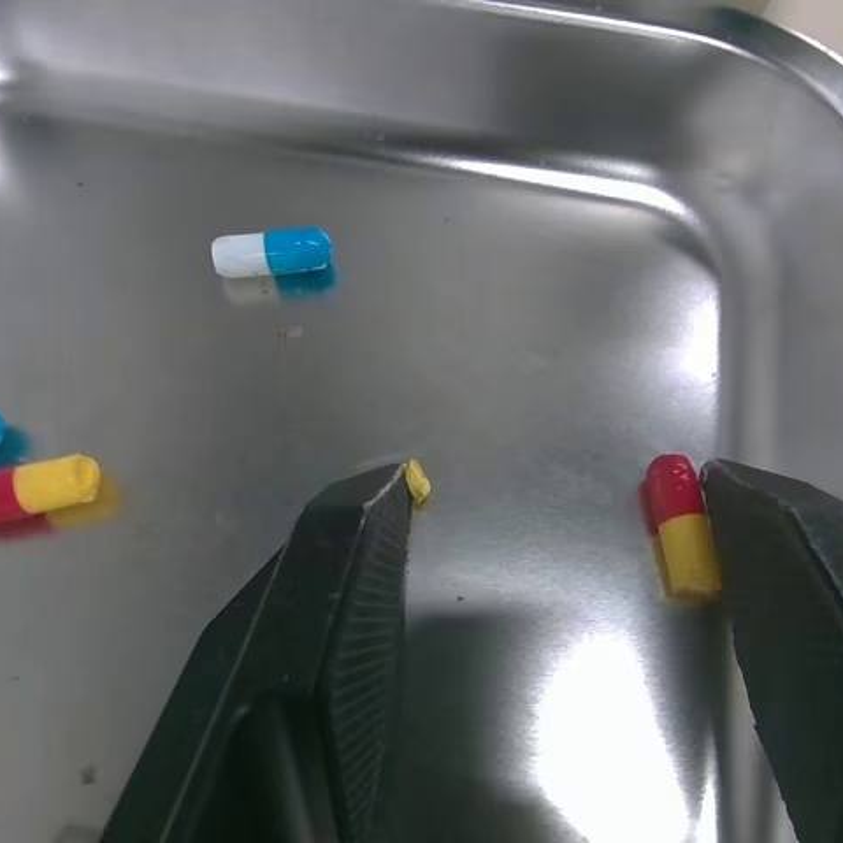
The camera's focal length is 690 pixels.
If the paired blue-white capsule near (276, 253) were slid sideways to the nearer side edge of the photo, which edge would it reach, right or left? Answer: left
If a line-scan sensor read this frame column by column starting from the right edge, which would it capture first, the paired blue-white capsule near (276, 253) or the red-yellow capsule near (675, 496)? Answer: the red-yellow capsule
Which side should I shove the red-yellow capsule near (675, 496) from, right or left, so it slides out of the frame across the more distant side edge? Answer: right
